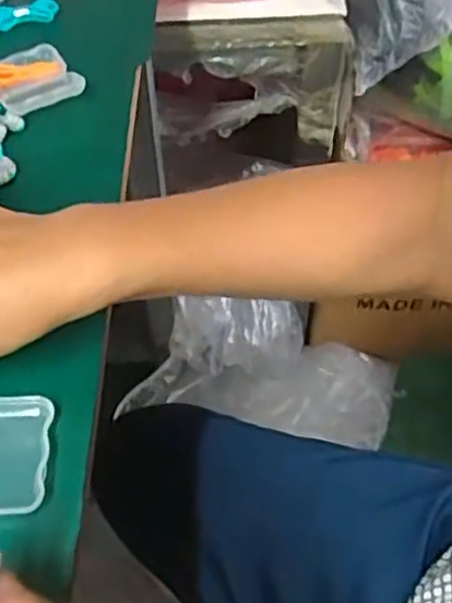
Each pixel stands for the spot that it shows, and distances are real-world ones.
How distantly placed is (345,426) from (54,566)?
872mm

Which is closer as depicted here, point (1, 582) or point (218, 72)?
point (1, 582)

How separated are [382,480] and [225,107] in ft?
1.514

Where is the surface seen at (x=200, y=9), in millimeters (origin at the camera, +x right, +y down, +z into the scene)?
(-25, -290, 689)

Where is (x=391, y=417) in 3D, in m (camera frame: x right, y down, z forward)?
(0.259, 0.180, 1.173)

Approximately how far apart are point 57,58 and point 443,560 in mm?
407

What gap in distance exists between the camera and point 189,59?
2.343 feet

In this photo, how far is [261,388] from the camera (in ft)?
3.380

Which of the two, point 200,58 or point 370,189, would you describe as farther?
point 200,58

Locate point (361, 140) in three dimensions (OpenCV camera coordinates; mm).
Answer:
(169, -202, 895)

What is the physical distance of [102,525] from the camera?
0.610 m

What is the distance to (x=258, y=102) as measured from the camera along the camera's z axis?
77.2 cm

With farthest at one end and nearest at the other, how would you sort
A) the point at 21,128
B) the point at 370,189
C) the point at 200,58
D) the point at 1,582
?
the point at 200,58 → the point at 21,128 → the point at 370,189 → the point at 1,582

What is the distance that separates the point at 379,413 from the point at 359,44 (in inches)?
25.08

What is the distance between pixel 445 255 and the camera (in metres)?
0.360

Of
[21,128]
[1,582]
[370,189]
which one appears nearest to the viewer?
[1,582]

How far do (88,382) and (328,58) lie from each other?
1.601 ft

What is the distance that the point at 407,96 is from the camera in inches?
32.82

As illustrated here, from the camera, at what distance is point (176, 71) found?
73.0cm

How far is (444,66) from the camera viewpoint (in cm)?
80.9

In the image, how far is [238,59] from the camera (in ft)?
2.336

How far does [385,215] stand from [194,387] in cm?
71.8
